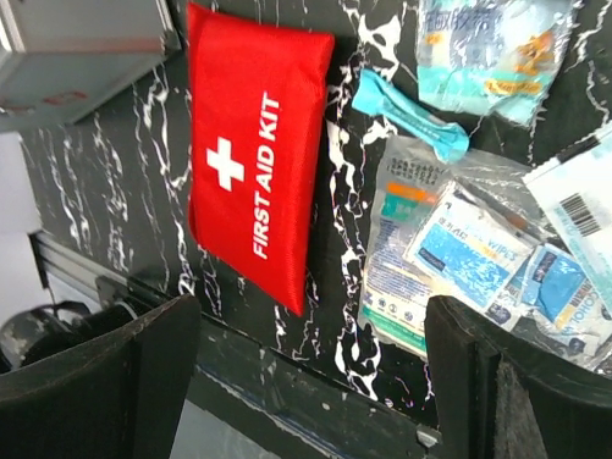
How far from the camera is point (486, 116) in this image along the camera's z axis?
0.753ft

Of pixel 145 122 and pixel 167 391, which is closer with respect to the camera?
pixel 167 391

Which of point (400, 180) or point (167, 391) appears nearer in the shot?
point (167, 391)

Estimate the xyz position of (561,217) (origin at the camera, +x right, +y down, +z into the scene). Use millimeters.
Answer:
(115, -5, 210)

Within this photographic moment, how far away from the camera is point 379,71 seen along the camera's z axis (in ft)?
0.87

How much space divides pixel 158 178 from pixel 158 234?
6.3 cm

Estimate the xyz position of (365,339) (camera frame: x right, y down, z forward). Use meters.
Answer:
(0.042, 0.076, 0.328)

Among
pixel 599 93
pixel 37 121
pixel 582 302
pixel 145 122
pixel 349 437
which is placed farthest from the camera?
pixel 37 121

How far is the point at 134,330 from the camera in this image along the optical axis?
0.11 metres

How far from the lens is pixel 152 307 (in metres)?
0.55

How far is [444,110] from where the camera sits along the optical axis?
0.749ft

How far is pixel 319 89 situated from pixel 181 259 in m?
0.26

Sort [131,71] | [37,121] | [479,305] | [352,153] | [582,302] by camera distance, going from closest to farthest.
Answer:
[582,302]
[479,305]
[352,153]
[131,71]
[37,121]

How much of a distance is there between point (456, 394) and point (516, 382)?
0.04 metres

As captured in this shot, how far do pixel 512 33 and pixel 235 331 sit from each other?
0.34m

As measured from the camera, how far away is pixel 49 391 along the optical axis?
7.5 cm

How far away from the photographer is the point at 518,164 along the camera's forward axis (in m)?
0.22

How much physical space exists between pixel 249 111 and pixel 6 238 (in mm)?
604

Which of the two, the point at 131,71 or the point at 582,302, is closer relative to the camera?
the point at 582,302

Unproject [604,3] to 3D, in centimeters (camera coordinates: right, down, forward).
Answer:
(11.7, -8.9, 18.4)

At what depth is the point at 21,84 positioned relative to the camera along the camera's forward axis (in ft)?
1.19

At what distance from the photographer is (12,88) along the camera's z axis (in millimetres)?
365

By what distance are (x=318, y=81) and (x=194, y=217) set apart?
6.87 inches
